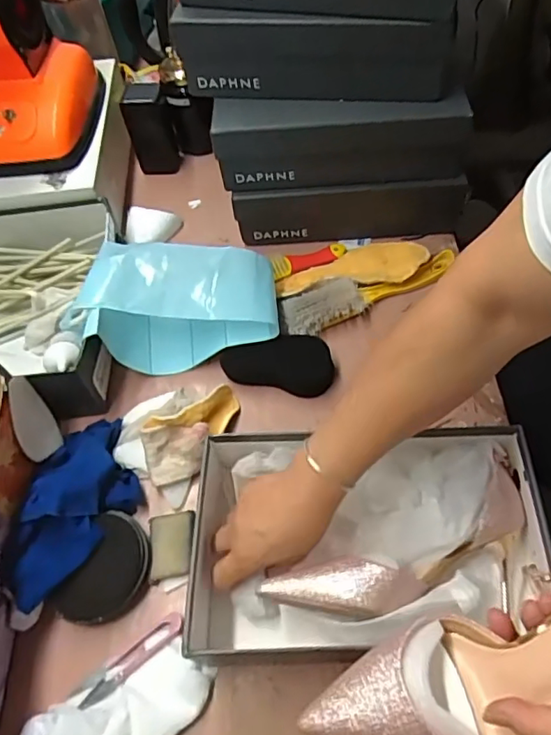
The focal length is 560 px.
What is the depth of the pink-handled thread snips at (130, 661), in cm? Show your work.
Opposite edges: (78, 706), (183, 620)
True size: about 12.0 cm
Size in the image = sqrt((183 - 78)^2 + (706 - 620)^2) = 136 px
Distance = focal length * true size / size in the image = 560 * 12.0 / 136 = 49.4 cm
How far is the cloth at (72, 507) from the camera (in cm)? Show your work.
Opposite edges: (119, 420), (26, 617)
True size: about 20.9 cm
Size in the image = sqrt((119 - 26)^2 + (617 - 420)^2) = 218 px
Distance = focal length * true size / size in the image = 560 * 20.9 / 218 = 53.7 cm
